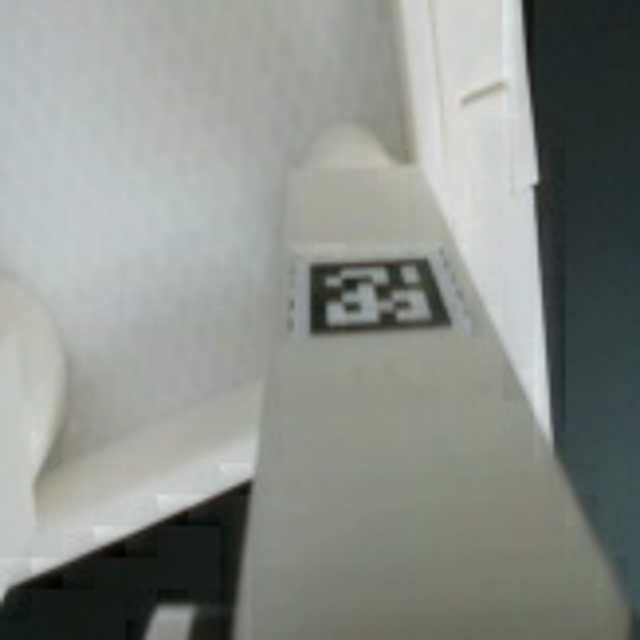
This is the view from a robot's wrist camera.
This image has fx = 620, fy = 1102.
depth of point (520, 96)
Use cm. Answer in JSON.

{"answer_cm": 15.2}

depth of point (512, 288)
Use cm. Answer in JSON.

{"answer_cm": 16.0}

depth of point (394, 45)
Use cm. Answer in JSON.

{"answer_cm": 16.2}

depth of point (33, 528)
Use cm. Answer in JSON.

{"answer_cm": 17.3}

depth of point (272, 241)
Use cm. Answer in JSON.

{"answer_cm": 18.6}

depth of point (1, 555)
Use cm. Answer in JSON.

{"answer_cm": 15.7}

